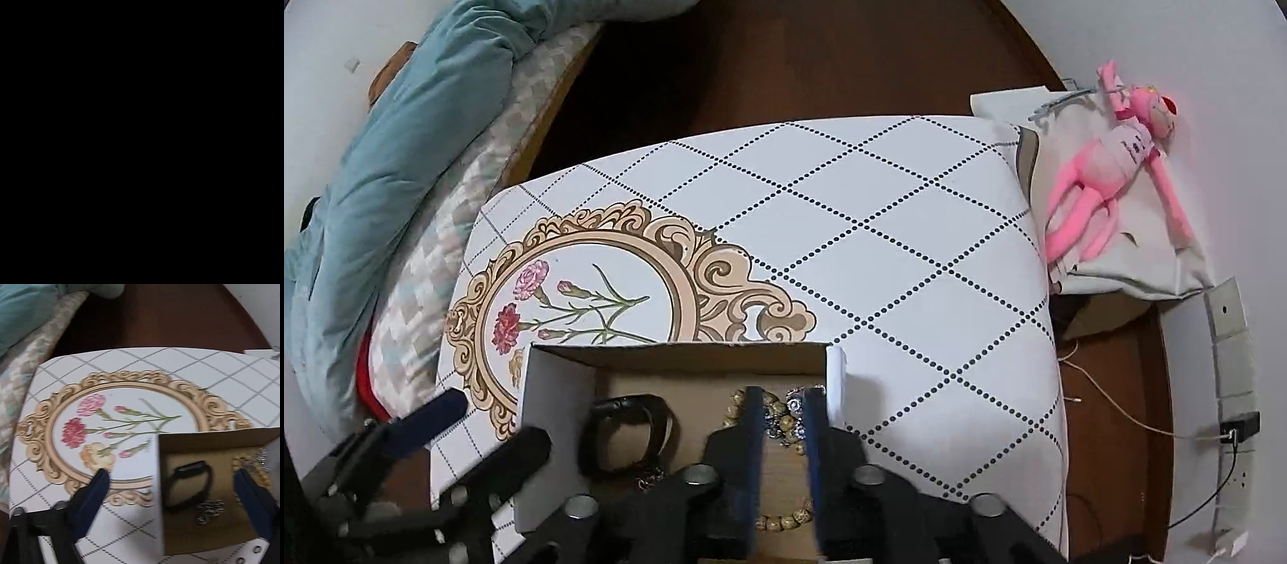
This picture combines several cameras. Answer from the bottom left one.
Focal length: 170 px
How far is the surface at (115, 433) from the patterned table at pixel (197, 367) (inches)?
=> Approx. 7 inches.
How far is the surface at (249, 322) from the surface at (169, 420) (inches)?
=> Approx. 51 inches.
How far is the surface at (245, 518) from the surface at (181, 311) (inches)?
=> Approx. 52 inches.
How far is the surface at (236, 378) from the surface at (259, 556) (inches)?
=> Approx. 12 inches.
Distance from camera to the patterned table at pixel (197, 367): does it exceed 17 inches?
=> No.
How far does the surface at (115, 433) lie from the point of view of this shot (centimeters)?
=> Approx. 24 centimeters.
